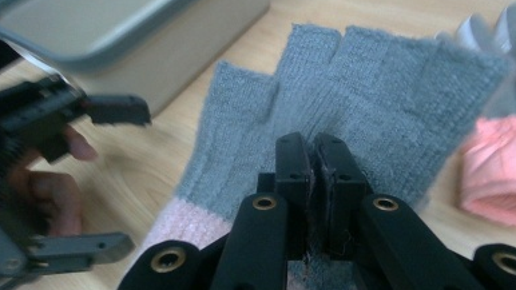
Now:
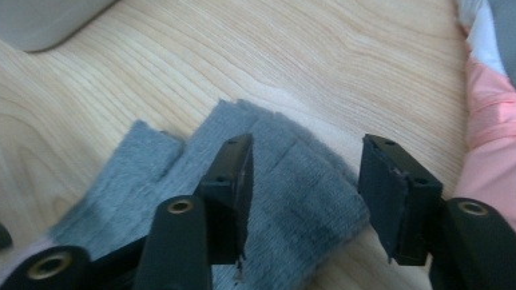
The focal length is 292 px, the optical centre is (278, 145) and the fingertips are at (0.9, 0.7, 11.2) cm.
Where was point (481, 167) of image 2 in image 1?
[474, 159]
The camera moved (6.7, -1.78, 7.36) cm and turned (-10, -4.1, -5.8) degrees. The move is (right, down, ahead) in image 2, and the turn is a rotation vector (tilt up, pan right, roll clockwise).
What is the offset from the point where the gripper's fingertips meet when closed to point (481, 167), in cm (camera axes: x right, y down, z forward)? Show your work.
In image 1: (474, 159)
Lens distortion: small
With the camera's turn undone = (474, 159) rotated by (10, 4.1, 5.8) degrees = (506, 129)
Disparity in y = 129 − 167 = -38 px
Pixels from centre = 129 − 145 = -16 px
Depth = (focal length × move down − pixels from centre × move ahead) / disparity = (292 × (-1.78) − (-16) × 7.36) / (-38) = (-519.76 − (-117.76)) / (-38) = -402 / (-38) = 10.6 cm
Right of the camera = (x − centre x) × depth / focal length = (481 − 278) × 10.6 / 292 = 7.4 cm
Down from the camera = (y − centre y) × depth / focal length = (167 − 145) × 10.6 / 292 = 0.8 cm
From the fingertips = (right, down, depth) − fingertips = (7.4, 0.8, 10.6) − (0.9, 0.7, 11.2) = (6.5, 0.1, -0.6) cm
Would closing now pinch that exact spot? no
